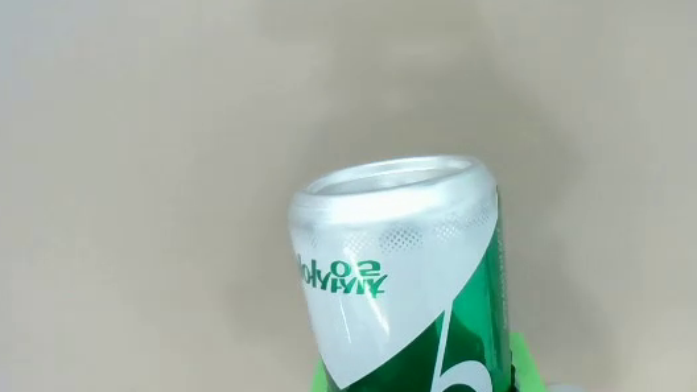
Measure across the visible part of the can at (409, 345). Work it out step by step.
Physical size ~ 4.6 cm
Edges: (322, 359), (508, 331)
Apparent size = sqrt((508 - 322)**2 + (359 - 331)**2) = 188 px
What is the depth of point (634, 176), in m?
0.190
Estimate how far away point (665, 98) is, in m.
0.180
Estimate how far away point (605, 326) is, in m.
0.212
